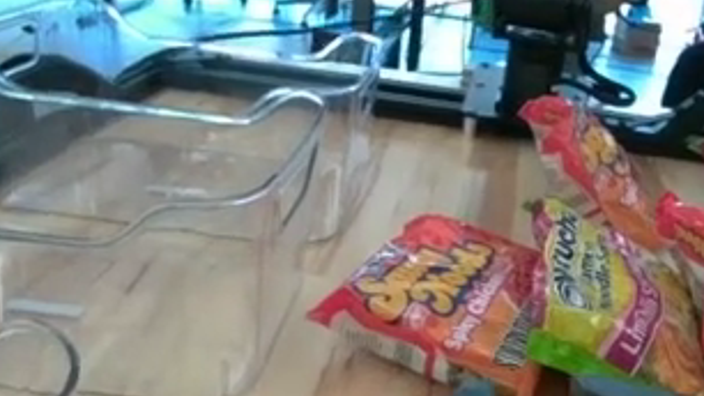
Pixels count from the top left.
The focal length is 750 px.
- Answer this for the image: the spot at pixel x=479, y=127 closer to the camera than the spot at pixel x=129, y=127?
Options: Yes | No
- No
- The spot at pixel x=463, y=261 or the spot at pixel x=339, y=166: which one is nearer the camera?
Options: the spot at pixel x=339, y=166 | the spot at pixel x=463, y=261
- the spot at pixel x=463, y=261
- Depth to the spot at pixel x=438, y=102, please.
Options: 134 cm | 78 cm
- 78 cm
- Let me know the depth of the spot at pixel x=417, y=242.
Options: 11 cm | 43 cm | 22 cm
- 43 cm
- If you measured straight from the spot at pixel x=438, y=102 to the spot at pixel x=479, y=127 with a ruler, what would you get?
Options: 5 cm | 12 cm
- 5 cm
- The spot at pixel x=698, y=157 — depth?
Options: 15 cm | 153 cm | 32 cm | 70 cm
- 70 cm
